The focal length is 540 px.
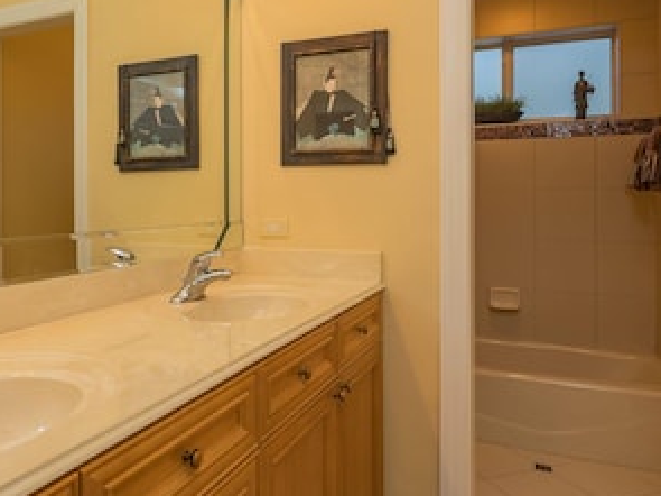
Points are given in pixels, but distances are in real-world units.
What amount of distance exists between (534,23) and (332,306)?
2.85m

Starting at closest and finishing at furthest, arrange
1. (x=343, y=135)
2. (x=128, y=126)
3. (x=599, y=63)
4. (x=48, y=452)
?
(x=48, y=452) < (x=128, y=126) < (x=343, y=135) < (x=599, y=63)

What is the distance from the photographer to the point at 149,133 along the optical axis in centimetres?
160

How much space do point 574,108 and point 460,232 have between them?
2.11 meters

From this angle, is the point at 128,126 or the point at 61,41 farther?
the point at 128,126

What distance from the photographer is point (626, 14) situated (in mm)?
3289

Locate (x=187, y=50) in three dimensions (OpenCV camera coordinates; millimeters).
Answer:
(-497, -678, 1734)

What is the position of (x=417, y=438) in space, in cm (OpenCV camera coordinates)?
(26, 61, 189)

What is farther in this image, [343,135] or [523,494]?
[523,494]

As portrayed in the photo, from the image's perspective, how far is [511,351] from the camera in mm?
3417

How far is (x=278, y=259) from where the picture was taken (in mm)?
1976

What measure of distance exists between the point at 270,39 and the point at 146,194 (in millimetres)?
772

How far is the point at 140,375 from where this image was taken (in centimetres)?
85

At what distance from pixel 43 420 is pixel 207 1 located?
1.51 m

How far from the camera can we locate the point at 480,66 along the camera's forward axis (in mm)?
3671

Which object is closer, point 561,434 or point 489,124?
point 561,434

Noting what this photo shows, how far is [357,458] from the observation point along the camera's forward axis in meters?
1.65

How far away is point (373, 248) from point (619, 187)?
6.73ft

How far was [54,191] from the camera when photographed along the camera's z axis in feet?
4.13

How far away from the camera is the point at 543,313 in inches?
135

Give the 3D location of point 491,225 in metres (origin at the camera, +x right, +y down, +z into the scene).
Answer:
(0.97, -0.17, 3.50)

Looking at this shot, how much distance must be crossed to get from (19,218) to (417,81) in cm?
125

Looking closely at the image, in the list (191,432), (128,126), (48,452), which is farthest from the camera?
(128,126)
